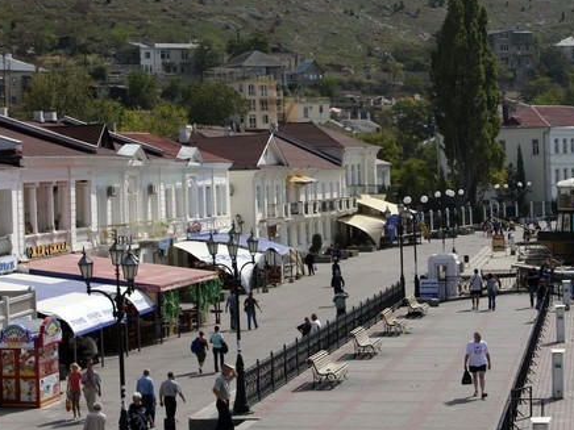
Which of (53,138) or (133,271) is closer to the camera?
(133,271)

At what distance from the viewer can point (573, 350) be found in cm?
3823

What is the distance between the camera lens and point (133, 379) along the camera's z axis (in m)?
35.0

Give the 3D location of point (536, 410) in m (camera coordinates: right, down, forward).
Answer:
(4.75, 3.73, 28.37)

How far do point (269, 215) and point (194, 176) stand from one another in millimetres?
11532

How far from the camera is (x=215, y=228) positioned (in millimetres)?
63794

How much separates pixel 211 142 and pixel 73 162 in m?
29.4

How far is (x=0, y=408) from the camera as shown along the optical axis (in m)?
31.9

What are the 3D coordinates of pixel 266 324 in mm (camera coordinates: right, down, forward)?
(-648, 3471, 47385)

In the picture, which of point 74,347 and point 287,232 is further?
point 287,232

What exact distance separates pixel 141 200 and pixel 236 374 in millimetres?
27004

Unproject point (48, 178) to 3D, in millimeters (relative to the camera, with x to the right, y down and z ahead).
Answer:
(-7321, -1129, 45711)

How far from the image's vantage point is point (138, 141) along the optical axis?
6223 centimetres

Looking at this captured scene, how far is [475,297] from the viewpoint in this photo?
5127 cm

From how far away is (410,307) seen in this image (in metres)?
48.7

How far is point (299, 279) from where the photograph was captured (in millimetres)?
66567

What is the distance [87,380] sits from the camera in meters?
29.5

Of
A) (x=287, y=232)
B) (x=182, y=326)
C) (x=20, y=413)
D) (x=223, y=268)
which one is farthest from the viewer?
(x=287, y=232)

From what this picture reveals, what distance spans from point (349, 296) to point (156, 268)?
12730 millimetres

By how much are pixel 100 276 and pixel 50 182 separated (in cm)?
567

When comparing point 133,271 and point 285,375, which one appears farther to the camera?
point 285,375

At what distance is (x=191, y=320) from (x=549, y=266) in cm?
1571

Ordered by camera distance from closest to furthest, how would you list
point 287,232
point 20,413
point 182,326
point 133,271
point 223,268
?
1. point 133,271
2. point 20,413
3. point 182,326
4. point 223,268
5. point 287,232
